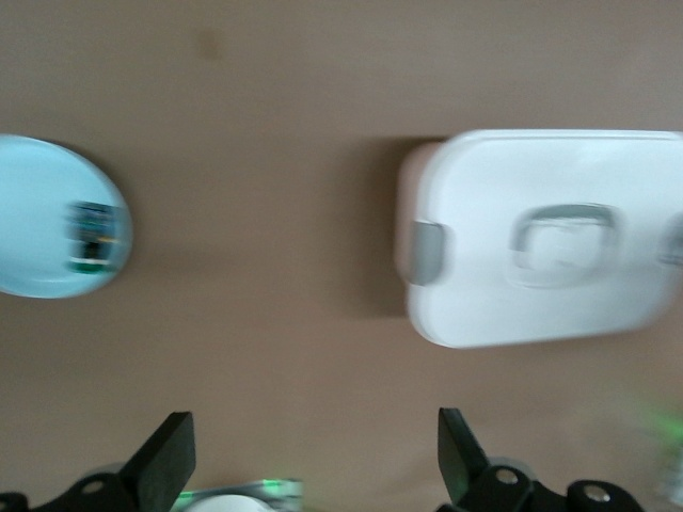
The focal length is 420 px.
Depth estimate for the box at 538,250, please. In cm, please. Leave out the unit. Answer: 44.0
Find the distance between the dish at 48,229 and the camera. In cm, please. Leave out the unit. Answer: 47.7
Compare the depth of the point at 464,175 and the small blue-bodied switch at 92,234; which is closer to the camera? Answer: point at 464,175
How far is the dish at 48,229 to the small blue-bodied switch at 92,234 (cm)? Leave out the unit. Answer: 6.2
